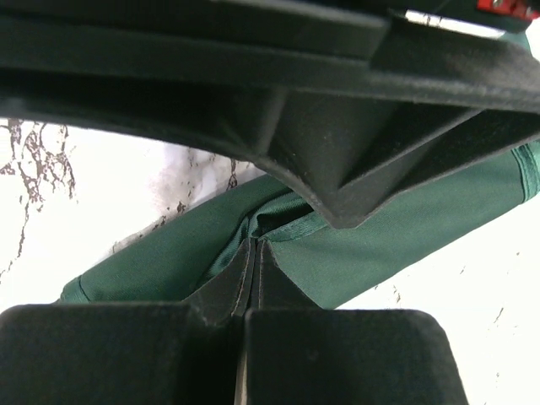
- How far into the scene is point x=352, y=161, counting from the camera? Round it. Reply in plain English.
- Measured from the camera, point x=352, y=161 is 9 cm away.
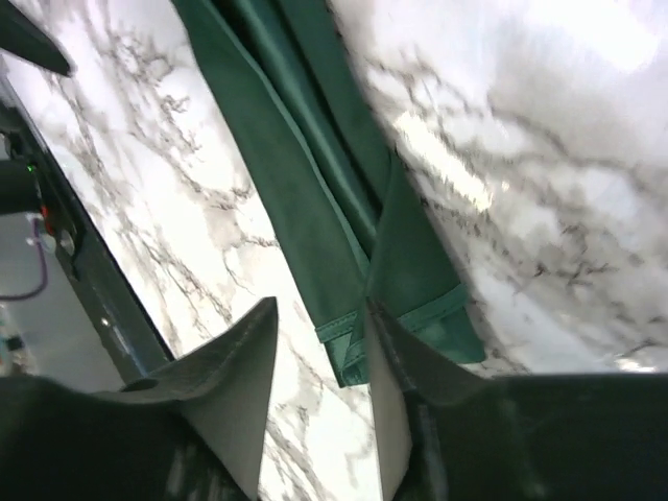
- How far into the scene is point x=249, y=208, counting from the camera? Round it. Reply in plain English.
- Measured from the camera, point x=249, y=208 is 26 cm away.
